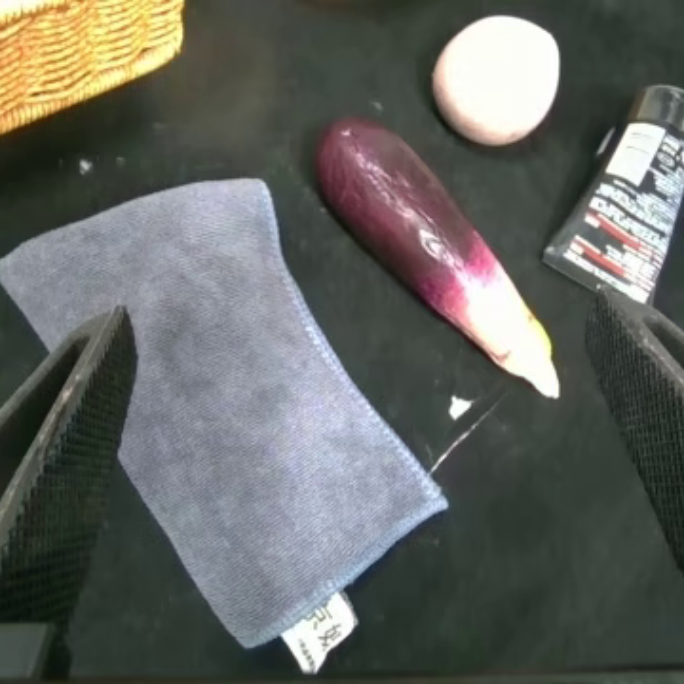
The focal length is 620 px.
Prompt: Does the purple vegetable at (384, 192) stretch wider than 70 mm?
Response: No.

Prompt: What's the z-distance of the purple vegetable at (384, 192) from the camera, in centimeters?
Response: Around 28.0 cm.

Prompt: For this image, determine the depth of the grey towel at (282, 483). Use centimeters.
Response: Around 23.0 cm.

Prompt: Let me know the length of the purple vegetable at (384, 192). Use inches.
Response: Around 6.7 in.

